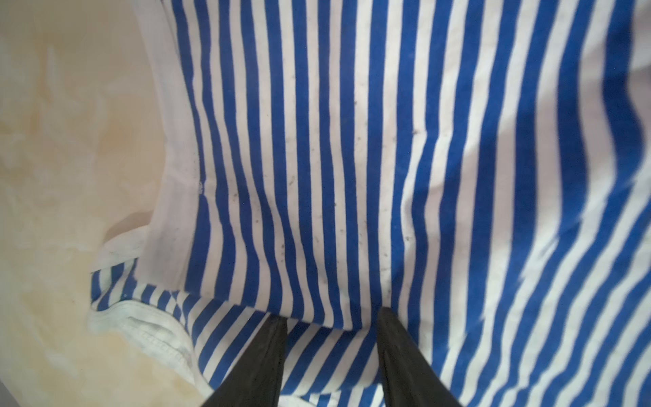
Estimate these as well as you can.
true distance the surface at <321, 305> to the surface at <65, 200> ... 141 millimeters
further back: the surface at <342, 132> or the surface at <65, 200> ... The surface at <65, 200>
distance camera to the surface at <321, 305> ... 105 millimeters
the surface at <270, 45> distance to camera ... 81 millimeters
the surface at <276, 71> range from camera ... 84 millimeters
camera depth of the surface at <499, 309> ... 90 millimeters
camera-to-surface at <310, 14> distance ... 73 millimeters
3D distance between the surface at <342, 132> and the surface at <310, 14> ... 36 millimeters
